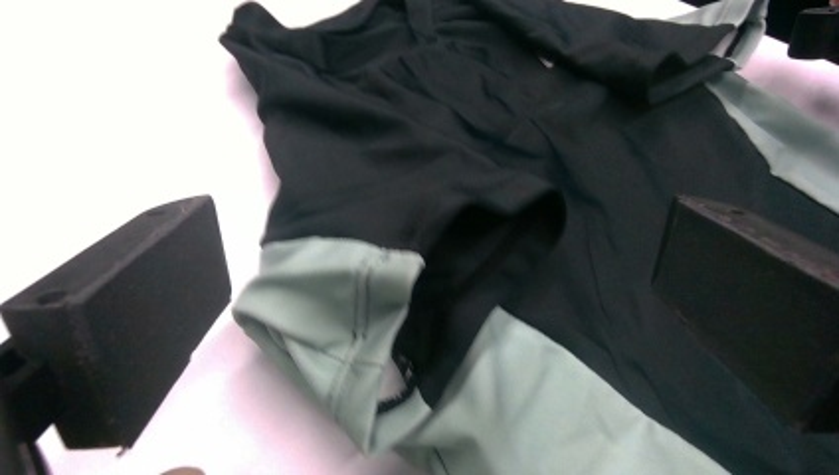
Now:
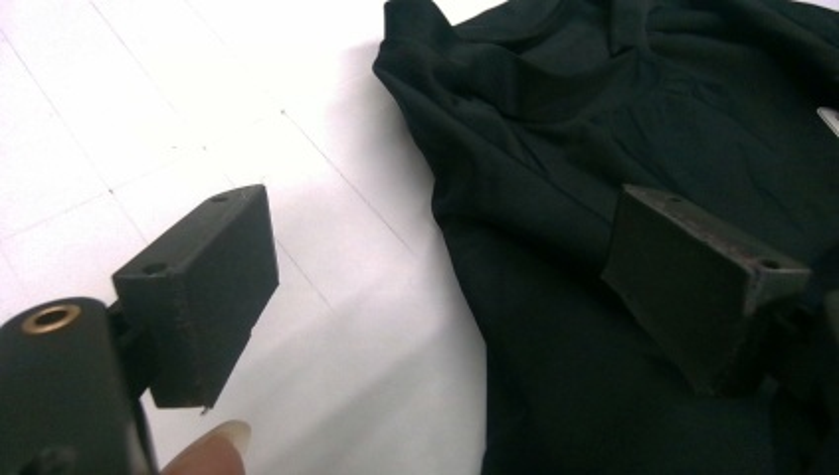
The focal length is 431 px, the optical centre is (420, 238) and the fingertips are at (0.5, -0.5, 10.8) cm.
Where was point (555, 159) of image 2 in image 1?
[349, 88]
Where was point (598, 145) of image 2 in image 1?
[375, 77]
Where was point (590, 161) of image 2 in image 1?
[371, 87]
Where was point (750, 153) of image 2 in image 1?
[486, 76]
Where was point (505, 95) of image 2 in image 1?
[316, 56]
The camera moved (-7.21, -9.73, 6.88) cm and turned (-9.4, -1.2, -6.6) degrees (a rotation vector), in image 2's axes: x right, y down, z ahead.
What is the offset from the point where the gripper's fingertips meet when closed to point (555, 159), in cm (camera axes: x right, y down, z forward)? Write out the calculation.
In image 1: (349, 88)
Lens distortion: small
Without the rotation = (349, 88) rotated by (9.4, 1.2, 6.6) degrees = (376, -4)
Parallax in x = 376 - 555 = -179 px
Pixels from centre = 376 - 420 = -44 px
Depth = (focal length * move right - pixels from centre * move ahead) / parallax = (431 * (-7.21) - (-44) * 6.88) / (-179) = (-3107.51 - (-302.72)) / (-179) = -2804.79 / (-179) = 15.7 cm
Right of the camera = (x - centre x) * depth / focal length = (555 - 420) * 15.7 / 431 = 4.9 cm
Down from the camera = (y - centre y) * depth / focal length = (159 - 238) * 15.7 / 431 = -2.9 cm
From the fingertips = (right, down, depth) - fingertips = (4.9, -2.9, 15.7) - (0.5, -0.5, 10.8) = (4.4, -2.4, 4.9) cm
Would closing now pinch that exact spot? no
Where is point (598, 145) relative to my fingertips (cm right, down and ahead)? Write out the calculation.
In image 1: (375, 77)
Lens distortion: small
Without the rotation = (375, 77) rotated by (9.4, 1.2, 6.6) degrees = (405, -13)
Parallax in x = 405 - 598 = -193 px
Pixels from centre = 405 - 420 = -15 px
Depth = (focal length * move right - pixels from centre * move ahead) / parallax = (431 * (-7.21) - (-15) * 6.88) / (-193) = (-3107.51 - (-103.2)) / (-193) = -3004.31 / (-193) = 15.6 cm
Right of the camera = (x - centre x) * depth / focal length = (598 - 420) * 15.6 / 431 = 6.4 cm
Down from the camera = (y - centre y) * depth / focal length = (145 - 238) * 15.6 / 431 = -3.4 cm
From the fingertips = (right, down, depth) - fingertips = (6.4, -3.4, 15.6) - (0.5, -0.5, 10.8) = (5.9, -2.9, 4.8) cm
Would closing now pinch that exact spot? no
